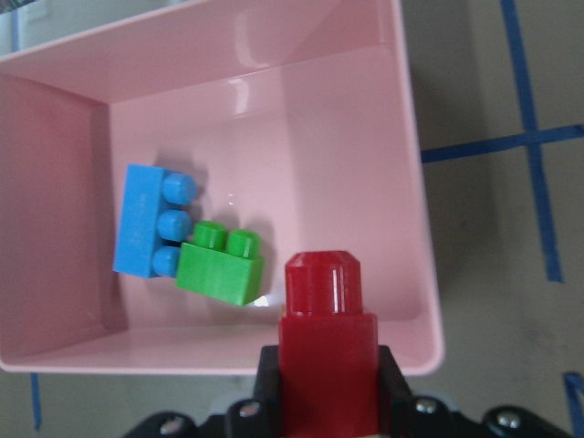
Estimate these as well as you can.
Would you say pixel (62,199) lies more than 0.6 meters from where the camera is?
No
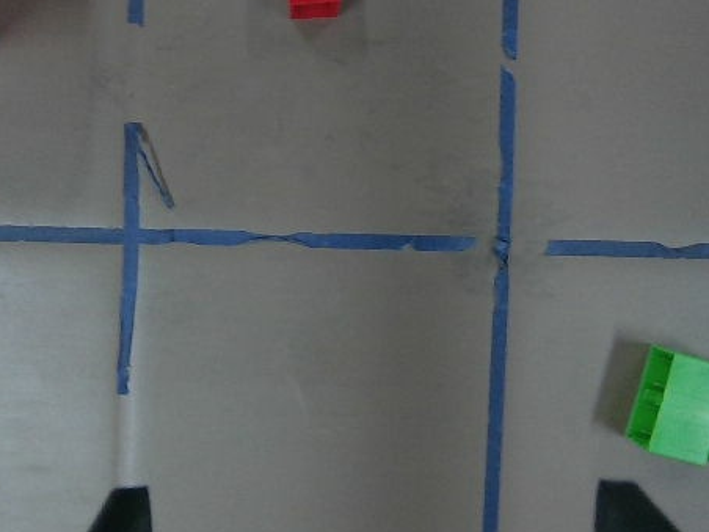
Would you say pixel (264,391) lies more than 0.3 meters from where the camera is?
Yes
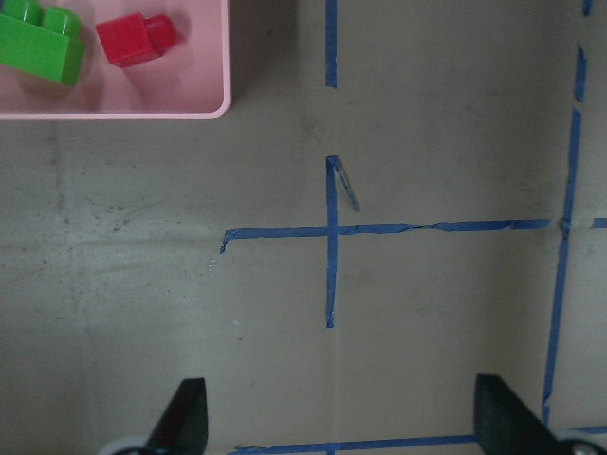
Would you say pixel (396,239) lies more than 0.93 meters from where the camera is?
No
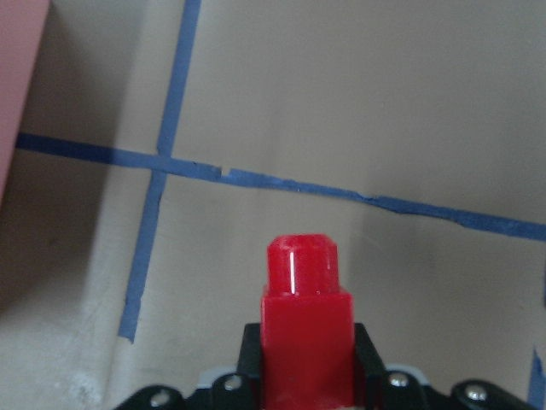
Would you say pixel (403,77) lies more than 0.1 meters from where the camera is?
Yes
